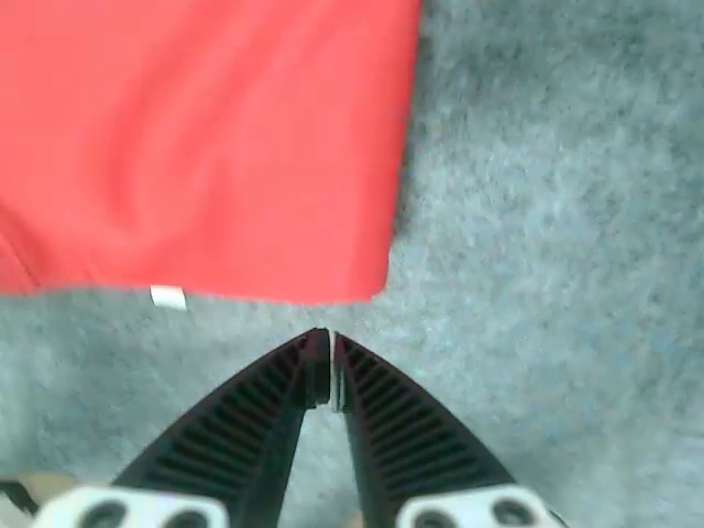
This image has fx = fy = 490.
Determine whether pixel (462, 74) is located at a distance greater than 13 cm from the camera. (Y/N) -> Y
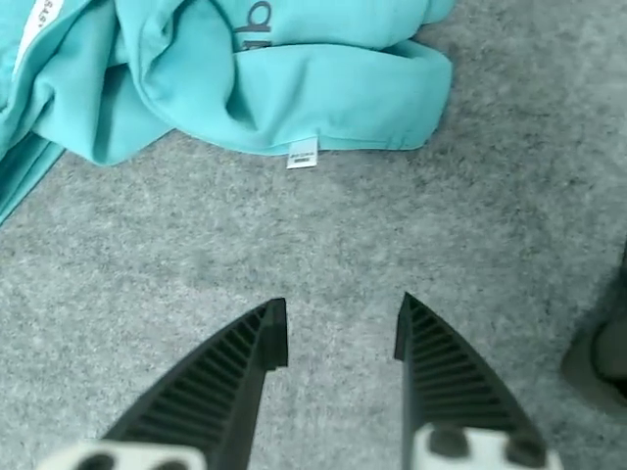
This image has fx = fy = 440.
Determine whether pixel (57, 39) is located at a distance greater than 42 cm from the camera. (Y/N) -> N
